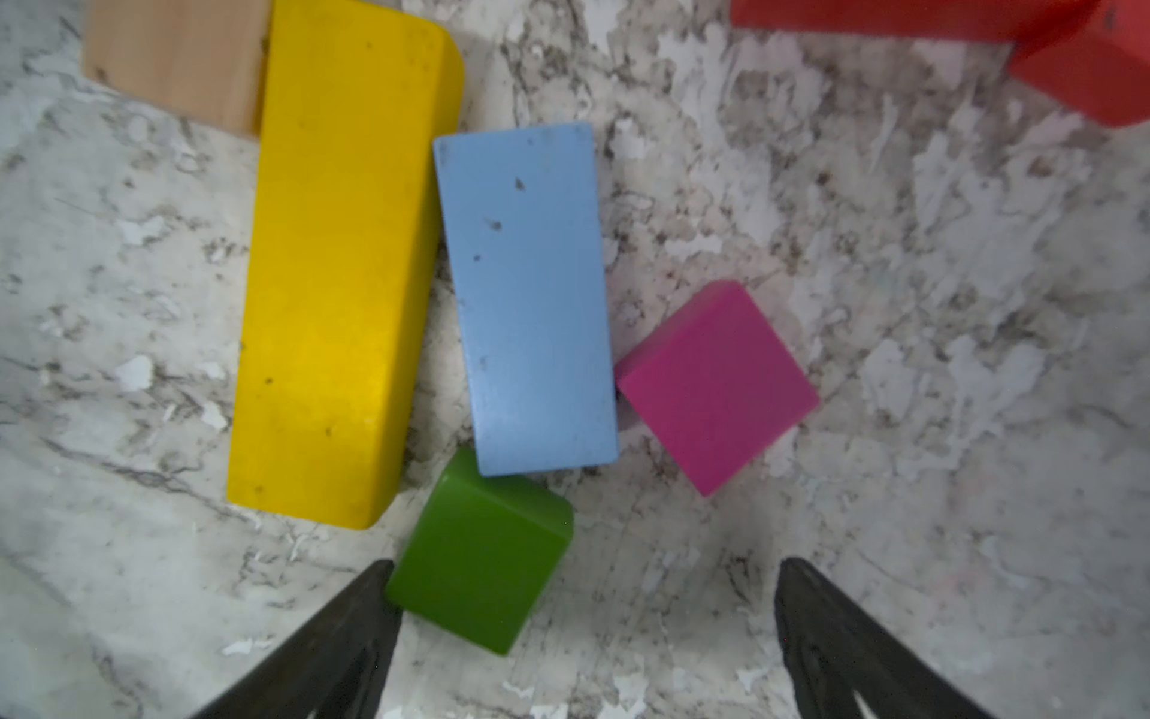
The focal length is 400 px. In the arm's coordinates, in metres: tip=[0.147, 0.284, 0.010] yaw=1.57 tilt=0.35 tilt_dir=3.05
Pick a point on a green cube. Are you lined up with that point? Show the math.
Green cube: pixel (493, 535)
Where the gripper would land: (579, 571)
Offset right in the picture ≈ -0.018 m
Offset up in the picture ≈ 0.019 m
Picture right, in the arm's axes = (cos(yaw), sin(yaw)) = (cos(1.57), sin(1.57)) = (0.001, 1.000)
Picture up, in the arm's axes = (-sin(yaw), cos(yaw)) = (-1.000, 0.001)
Move = offset right × picture right + offset up × picture up = -0.018 × (0.001, 1.000) + 0.019 × (-1.000, 0.001) = (-0.019, -0.018) m
Target = tip + move = (0.147, 0.284) + (-0.019, -0.018) = (0.128, 0.266) m
Distance to move = √((-0.019)² + (-0.018)²) = 0.026 m
Lined up (within 0.02 m)? 0.026 ≥ 0.02, so no
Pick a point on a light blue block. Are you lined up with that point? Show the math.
Light blue block: pixel (517, 178)
Where the gripper would land: (579, 571)
Offset right in the picture ≈ -0.012 m
Offset up in the picture ≈ 0.083 m
Picture right, in the arm's axes = (cos(yaw), sin(yaw)) = (cos(1.57), sin(1.57)) = (0.001, 1.000)
Picture up, in the arm's axes = (-sin(yaw), cos(yaw)) = (-1.000, 0.001)
Move = offset right × picture right + offset up × picture up = -0.012 × (0.001, 1.000) + 0.083 × (-1.000, 0.001) = (-0.083, -0.012) m
Target = tip + move = (0.147, 0.284) + (-0.083, -0.012) = (0.064, 0.272) m
Distance to move = √((-0.083)² + (-0.012)²) = 0.084 m
Lined up (within 0.02 m)? 0.084 ≥ 0.02, so no
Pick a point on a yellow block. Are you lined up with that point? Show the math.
Yellow block: pixel (365, 68)
Where the gripper would land: (579, 571)
Offset right in the picture ≈ -0.038 m
Offset up in the picture ≈ 0.100 m
Picture right, in the arm's axes = (cos(yaw), sin(yaw)) = (cos(1.57), sin(1.57)) = (0.001, 1.000)
Picture up, in the arm's axes = (-sin(yaw), cos(yaw)) = (-1.000, 0.001)
Move = offset right × picture right + offset up × picture up = -0.038 × (0.001, 1.000) + 0.100 × (-1.000, 0.001) = (-0.100, -0.038) m
Target = tip + move = (0.147, 0.284) + (-0.100, -0.038) = (0.047, 0.246) m
Distance to move = √((-0.100)² + (-0.038)²) = 0.107 m
Lined up (within 0.02 m)? 0.107 ≥ 0.02, so no
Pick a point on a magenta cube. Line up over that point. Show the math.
Magenta cube: pixel (716, 387)
Where the gripper would land: (579, 571)
Offset right in the picture ≈ 0.027 m
Offset up in the picture ≈ 0.047 m
Picture right, in the arm's axes = (cos(yaw), sin(yaw)) = (cos(1.57), sin(1.57)) = (0.001, 1.000)
Picture up, in the arm's axes = (-sin(yaw), cos(yaw)) = (-1.000, 0.001)
Move = offset right × picture right + offset up × picture up = 0.027 × (0.001, 1.000) + 0.047 × (-1.000, 0.001) = (-0.047, 0.027) m
Target = tip + move = (0.147, 0.284) + (-0.047, 0.027) = (0.100, 0.311) m
Distance to move = √((-0.047)² + 0.027²) = 0.054 m
Already lined up (within 0.02 m)? 0.054 ≥ 0.02, so no
